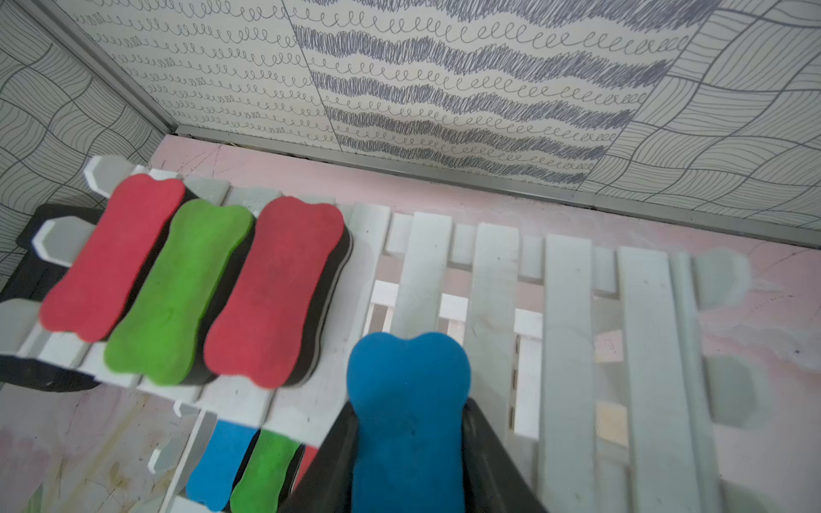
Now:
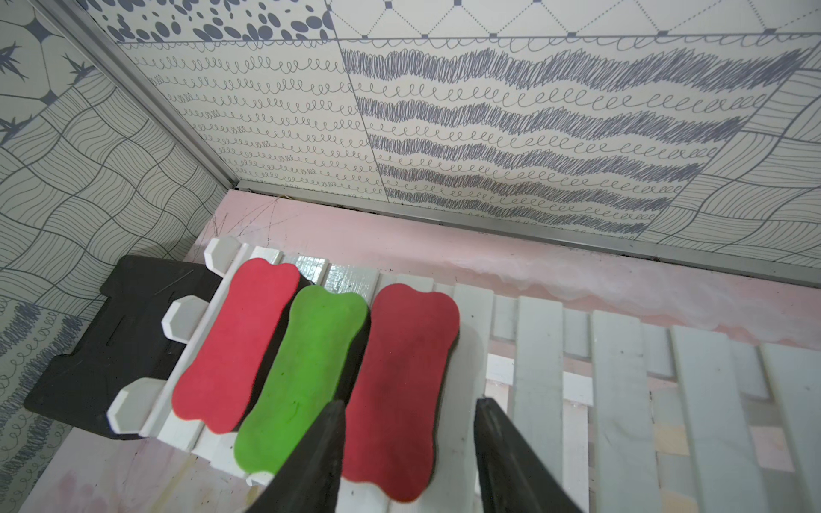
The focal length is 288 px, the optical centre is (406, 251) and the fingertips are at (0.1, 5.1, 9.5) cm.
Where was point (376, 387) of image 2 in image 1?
[253, 292]
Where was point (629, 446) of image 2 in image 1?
[491, 336]
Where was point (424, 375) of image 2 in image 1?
[302, 278]
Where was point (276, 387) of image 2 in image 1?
[150, 295]
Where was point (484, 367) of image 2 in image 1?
[372, 277]
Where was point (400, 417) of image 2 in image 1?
[274, 315]
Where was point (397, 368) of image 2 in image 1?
[276, 273]
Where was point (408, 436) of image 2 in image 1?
[279, 331]
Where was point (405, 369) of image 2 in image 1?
[284, 273]
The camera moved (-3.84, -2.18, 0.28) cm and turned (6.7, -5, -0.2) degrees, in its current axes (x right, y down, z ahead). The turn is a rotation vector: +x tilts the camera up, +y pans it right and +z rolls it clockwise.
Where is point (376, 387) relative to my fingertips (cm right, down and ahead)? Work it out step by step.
In image 1: (253, 292)
Lens distortion: small
With the camera's turn undone = (253, 292) rotated by (-6.7, 5, 0.2) degrees = (281, 324)
Parallax in x = 281 - 376 = -95 px
Pixels from centre = 281 - 406 = -125 px
Depth = (focal length * move right - pixels from centre * move ahead) / parallax = (288 * (-3.84) - (-125) * 0.28) / (-95) = (-1105.92 - (-35)) / (-95) = -1070.92 / (-95) = 11.3 cm
Right of the camera: about -1.2 cm
Down from the camera: about 5.1 cm
From the fingertips = (right, down, depth) - fingertips = (-1.2, 5.1, 11.3) - (0.1, 5.1, 9.5) = (-1.3, 0.0, 1.8) cm
Between the fingers? no
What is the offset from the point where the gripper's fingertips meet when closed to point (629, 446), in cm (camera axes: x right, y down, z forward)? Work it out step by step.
In image 1: (491, 336)
Lens distortion: small
With the camera's turn undone = (491, 336) rotated by (-6.7, 5, 0.2) degrees = (523, 378)
Parallax in x = 523 - 629 = -106 px
Pixels from centre = 523 - 406 = 117 px
Depth = (focal length * move right - pixels from centre * move ahead) / parallax = (288 * (-3.84) - 117 * 0.28) / (-106) = (-1105.92 - 32.76) / (-106) = -1138.68 / (-106) = 10.7 cm
Right of the camera: about 8.3 cm
Down from the camera: about 6.8 cm
From the fingertips = (right, down, depth) - fingertips = (8.3, 6.8, 10.7) - (0.1, 5.1, 9.5) = (8.2, 1.7, 1.2) cm
Between the fingers? no
